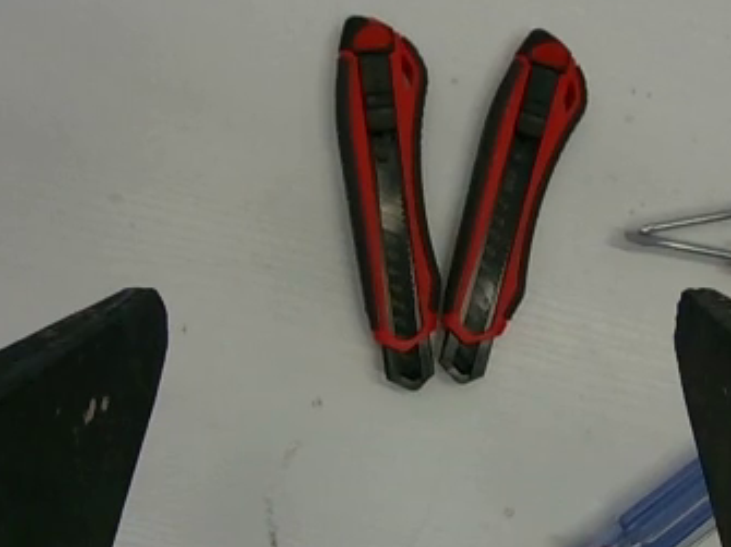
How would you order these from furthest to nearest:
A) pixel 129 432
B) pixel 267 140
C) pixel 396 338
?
pixel 267 140 → pixel 396 338 → pixel 129 432

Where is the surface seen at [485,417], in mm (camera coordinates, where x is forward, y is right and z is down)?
(362, 51, 60)

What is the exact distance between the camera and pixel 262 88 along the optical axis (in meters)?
0.372

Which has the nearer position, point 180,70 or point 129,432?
point 129,432

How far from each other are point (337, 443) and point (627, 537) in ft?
0.411

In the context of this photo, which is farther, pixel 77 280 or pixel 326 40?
pixel 326 40

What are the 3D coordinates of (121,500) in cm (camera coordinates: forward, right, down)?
(13.5, -3.7, 3.4)

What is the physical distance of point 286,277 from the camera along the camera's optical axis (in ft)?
1.189

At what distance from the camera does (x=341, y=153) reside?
0.360 metres

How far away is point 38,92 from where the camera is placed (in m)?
0.363

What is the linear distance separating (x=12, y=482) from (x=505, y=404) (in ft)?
0.917

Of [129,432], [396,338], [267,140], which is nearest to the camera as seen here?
[129,432]

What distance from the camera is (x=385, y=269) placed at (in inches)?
13.71

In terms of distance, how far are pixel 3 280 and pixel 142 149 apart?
0.245 ft

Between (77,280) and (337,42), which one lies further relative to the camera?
(337,42)

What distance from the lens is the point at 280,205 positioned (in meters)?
0.366

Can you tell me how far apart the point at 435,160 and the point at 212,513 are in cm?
17.2

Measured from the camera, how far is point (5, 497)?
0.104m

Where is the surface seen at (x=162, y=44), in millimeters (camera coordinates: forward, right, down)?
(371, -87, -99)

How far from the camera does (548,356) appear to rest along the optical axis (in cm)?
36.8

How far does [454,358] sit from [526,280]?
1.79 inches

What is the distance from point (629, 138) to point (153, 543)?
0.266 m

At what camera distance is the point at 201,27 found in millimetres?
373
